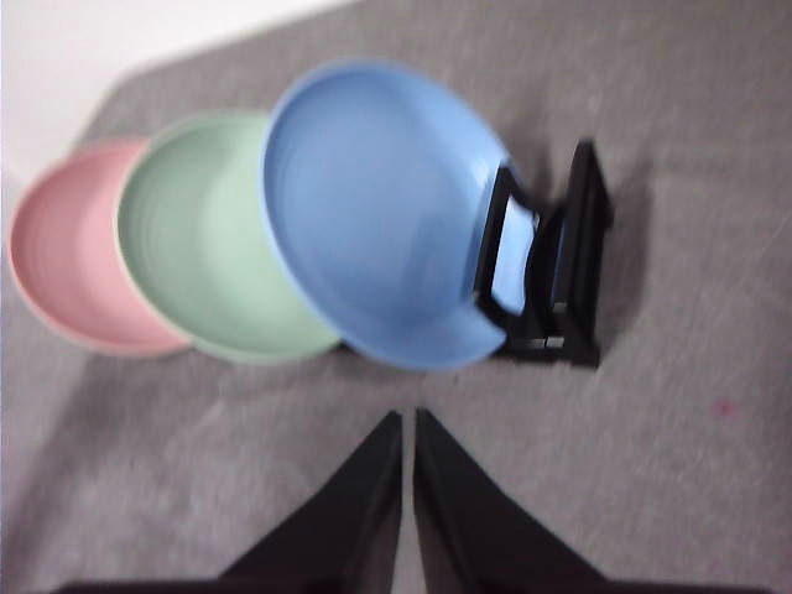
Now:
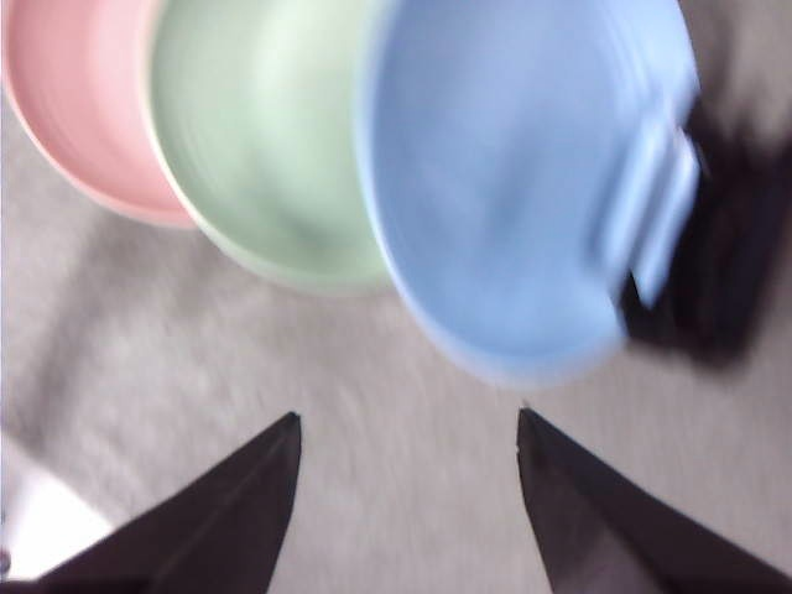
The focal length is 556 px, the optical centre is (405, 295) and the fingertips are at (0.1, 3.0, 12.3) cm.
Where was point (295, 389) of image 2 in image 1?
[248, 481]
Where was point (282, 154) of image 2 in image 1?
[230, 279]
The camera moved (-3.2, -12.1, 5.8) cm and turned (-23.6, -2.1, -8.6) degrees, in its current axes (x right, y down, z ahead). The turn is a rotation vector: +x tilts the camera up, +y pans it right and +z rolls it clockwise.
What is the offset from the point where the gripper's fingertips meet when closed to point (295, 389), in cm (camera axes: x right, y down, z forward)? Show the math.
Same point in image 1: (248, 481)
Lens distortion: small
With the camera's turn undone = (248, 481) rotated by (23.6, 2.1, 8.6) degrees = (268, 223)
Parallax in y = 223 − 389 = -166 px
Pixels from centre = 223 − 295 = -72 px
Depth = (focal length × move down − pixels from centre × move ahead) / parallax = (556 × (-12.1) − (-72) × 5.8) / (-166) = (-6727.6 − (-417.6)) / (-166) = -6310 / (-166) = 38.0 cm
Right of the camera = (x − centre x) × depth / focal length = (295 − 405) × 38.0 / 556 = -7.5 cm
Down from the camera = (y − centre y) × depth / focal length = (389 − 295) × 38.0 / 556 = 6.4 cm
Offset = (right, down, depth) − fingertips = (-7.5, 6.4, 38.0) − (0.1, 3.0, 12.3) = (-7.6, 3.4, 25.7) cm
Is that point where the fingertips would close? no
